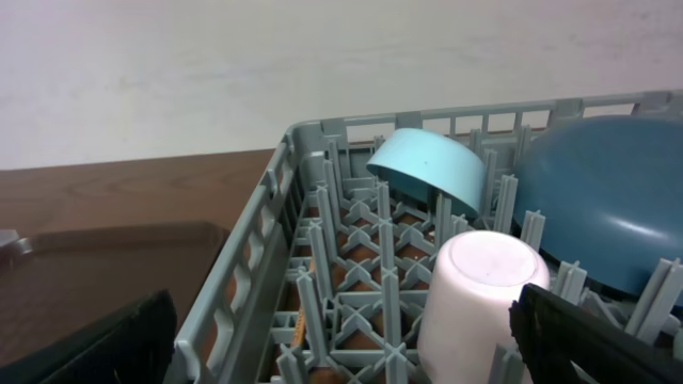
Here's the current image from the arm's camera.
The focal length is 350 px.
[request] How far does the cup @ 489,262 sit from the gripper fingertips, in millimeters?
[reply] approx. 123 millimetres
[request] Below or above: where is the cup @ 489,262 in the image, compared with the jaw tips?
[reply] above
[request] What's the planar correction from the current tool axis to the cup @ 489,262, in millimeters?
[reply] right 81 millimetres; down 42 millimetres
